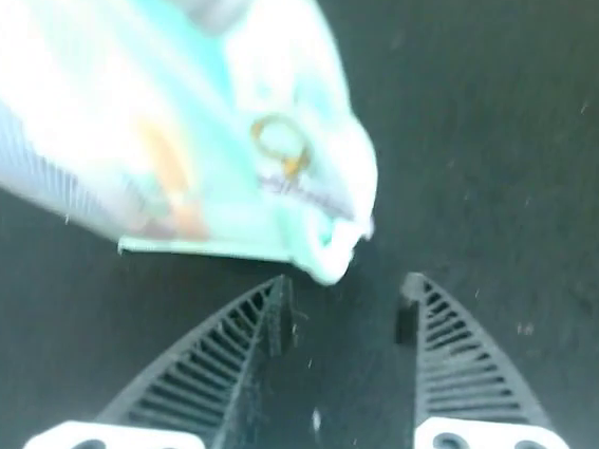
depth from camera for point x=524, y=408
I need it in metres. Number only. Answer: 0.083
How far does point x=89, y=283 lie from the point of view of this shot? I need it in metres. Number only. Answer: 0.247
distance from camera to point x=114, y=282? I need it in metres. Number only. Answer: 0.245
Point x=340, y=444 and point x=565, y=163: which is further from the camera? Answer: point x=565, y=163
Relative to the camera, is point x=547, y=311 farther off than point x=232, y=368? Write 1 for yes and 0 for no. Answer: 1
Compute the norm of the vector from point x=340, y=444 to point x=114, y=282. I need it in metres. Number only. Answer: 0.136
